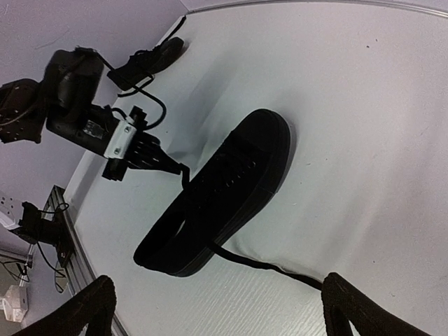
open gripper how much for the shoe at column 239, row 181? 84 millimeters
